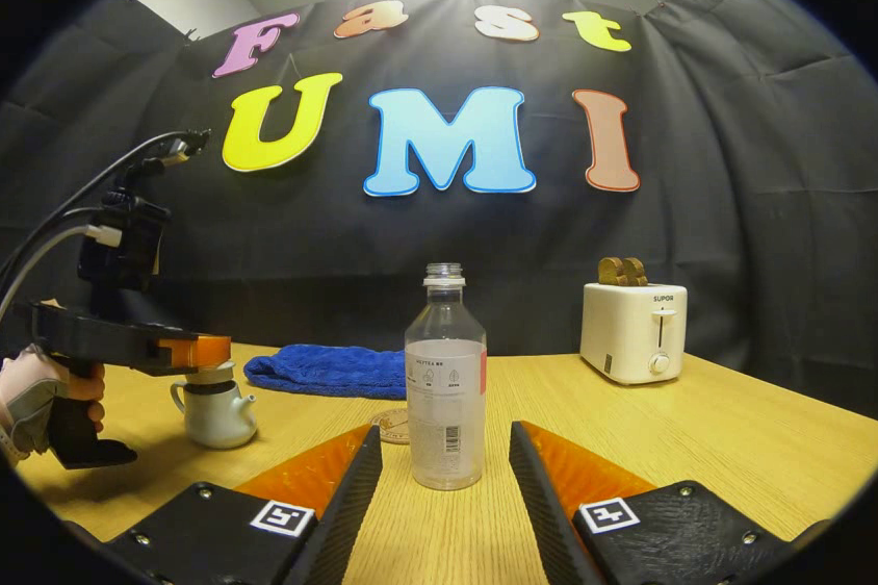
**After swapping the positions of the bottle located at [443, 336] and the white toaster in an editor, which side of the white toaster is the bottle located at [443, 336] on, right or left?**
right

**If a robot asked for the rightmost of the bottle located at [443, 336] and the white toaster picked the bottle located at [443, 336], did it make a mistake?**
yes

